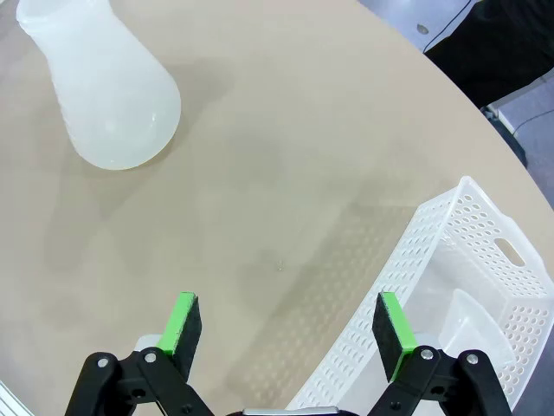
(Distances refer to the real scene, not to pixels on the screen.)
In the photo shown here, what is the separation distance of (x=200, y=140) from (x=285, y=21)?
0.167 meters

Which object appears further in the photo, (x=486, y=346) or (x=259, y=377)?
(x=486, y=346)

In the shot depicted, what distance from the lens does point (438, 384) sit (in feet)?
0.264

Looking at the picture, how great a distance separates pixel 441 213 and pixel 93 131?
272 mm

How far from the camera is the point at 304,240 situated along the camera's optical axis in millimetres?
272

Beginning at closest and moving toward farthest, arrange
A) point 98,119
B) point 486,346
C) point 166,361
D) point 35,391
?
point 166,361 < point 98,119 < point 35,391 < point 486,346

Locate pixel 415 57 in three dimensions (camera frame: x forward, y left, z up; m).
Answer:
(0.327, -0.167, 0.187)

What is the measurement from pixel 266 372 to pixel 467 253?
0.799 ft

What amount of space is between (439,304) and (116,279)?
31.3 centimetres

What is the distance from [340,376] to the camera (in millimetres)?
214

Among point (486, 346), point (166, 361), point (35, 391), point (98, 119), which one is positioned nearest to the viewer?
point (166, 361)

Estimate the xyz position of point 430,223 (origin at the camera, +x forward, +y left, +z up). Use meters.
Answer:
(0.239, -0.125, -0.010)

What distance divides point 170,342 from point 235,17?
0.316 meters

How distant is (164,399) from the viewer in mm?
74

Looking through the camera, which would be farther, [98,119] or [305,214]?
[305,214]

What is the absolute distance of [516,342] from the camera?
0.259 meters

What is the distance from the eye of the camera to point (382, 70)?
1.027 feet

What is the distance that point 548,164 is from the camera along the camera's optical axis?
1576mm

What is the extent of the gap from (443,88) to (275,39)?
0.211 metres

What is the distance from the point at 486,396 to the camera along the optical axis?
0.069 m

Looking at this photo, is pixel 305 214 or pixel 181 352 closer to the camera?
pixel 181 352

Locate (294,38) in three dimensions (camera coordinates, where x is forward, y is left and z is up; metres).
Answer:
(0.298, -0.016, 0.182)

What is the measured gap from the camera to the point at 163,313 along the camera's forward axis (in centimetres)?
24.2
